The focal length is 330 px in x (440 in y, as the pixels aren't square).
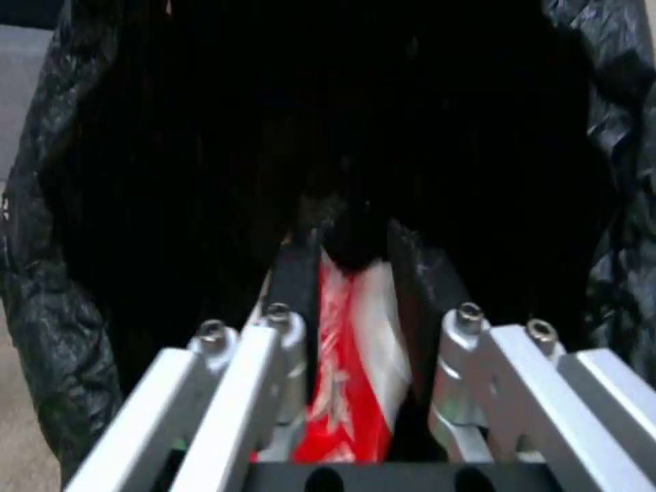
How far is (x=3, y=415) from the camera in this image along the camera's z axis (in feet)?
1.235

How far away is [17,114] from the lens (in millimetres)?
486

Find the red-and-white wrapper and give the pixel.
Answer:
(348, 369)

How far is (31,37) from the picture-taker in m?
0.454

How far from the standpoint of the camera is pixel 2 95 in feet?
1.540

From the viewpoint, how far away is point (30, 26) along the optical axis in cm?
45.8

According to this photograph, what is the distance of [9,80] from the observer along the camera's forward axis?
1.511 feet
